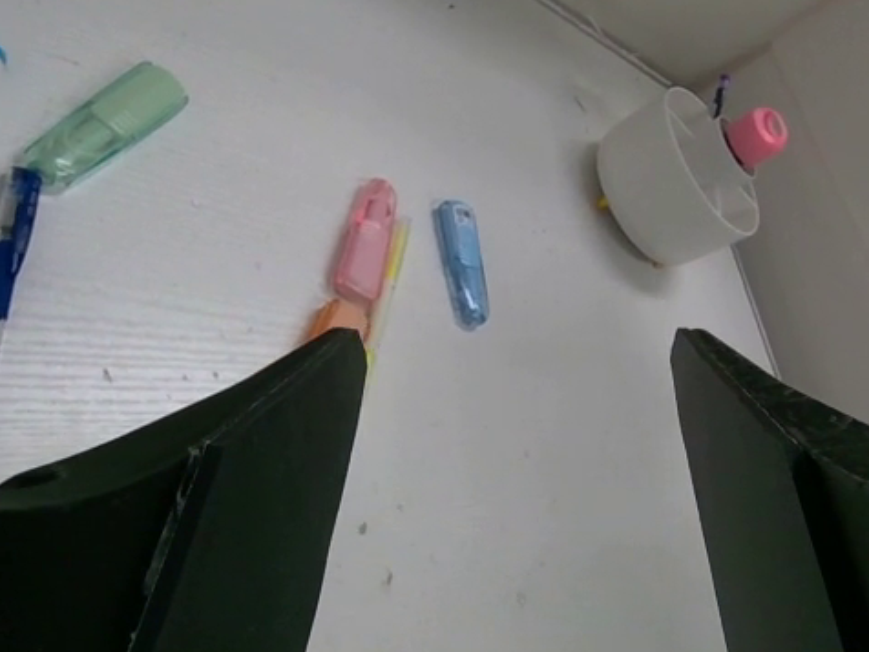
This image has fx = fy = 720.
Looking at the picture, what's the actual width of the cup?
Around 11.2 cm, I'd say.
Camera-to-cup range?
57.8 cm or so.
